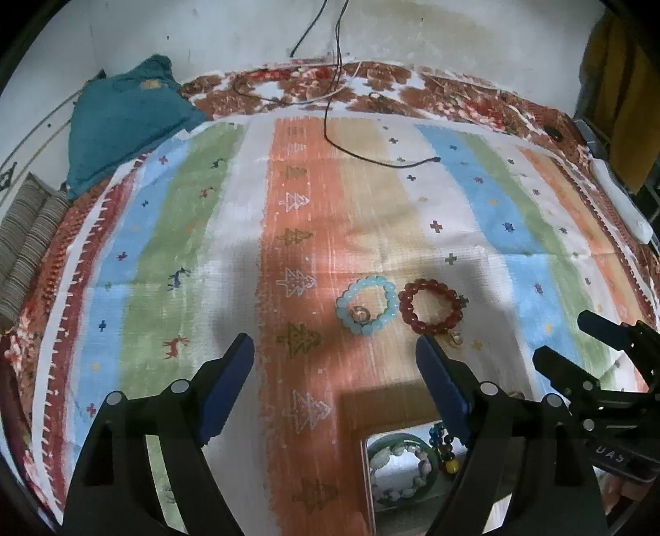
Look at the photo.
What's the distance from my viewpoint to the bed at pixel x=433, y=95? 59.4 cm
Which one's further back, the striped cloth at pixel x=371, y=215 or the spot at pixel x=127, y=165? the spot at pixel x=127, y=165
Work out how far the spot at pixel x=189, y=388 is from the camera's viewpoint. 6.3 cm
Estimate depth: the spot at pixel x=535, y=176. 45.1 cm
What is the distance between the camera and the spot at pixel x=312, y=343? 23.5 cm
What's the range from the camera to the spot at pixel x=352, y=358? 23.1 cm
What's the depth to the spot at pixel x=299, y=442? 17.8 cm
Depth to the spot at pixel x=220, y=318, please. 24.2 cm
